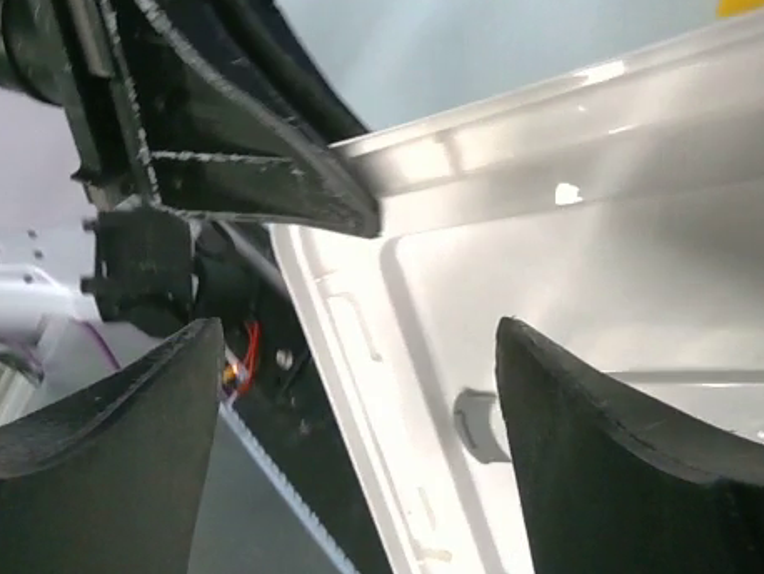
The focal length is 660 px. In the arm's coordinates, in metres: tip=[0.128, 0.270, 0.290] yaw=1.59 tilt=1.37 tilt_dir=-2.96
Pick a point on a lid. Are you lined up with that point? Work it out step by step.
Lid: pixel (673, 206)
Going straight down, the gripper lands at: (682, 455)
Error right in the image ≈ 0.061 m
Error up in the image ≈ 0.034 m
Image right, in the arm's axes = (cos(yaw), sin(yaw)) = (cos(1.59), sin(1.59)) = (-0.019, 1.000)
Image up, in the arm's axes = (-sin(yaw), cos(yaw)) = (-1.000, -0.019)
Move = error right * image right + error up * image up = 0.061 * (-0.019, 1.000) + 0.034 * (-1.000, -0.019) = (-0.035, 0.060) m
New position = tip + move = (0.128, 0.270) + (-0.035, 0.060) = (0.093, 0.330) m
Distance to move = sqrt((-0.035)^2 + 0.060^2) = 0.069 m
Lined up (within 0.02 m)? 0.069 >= 0.02, so no
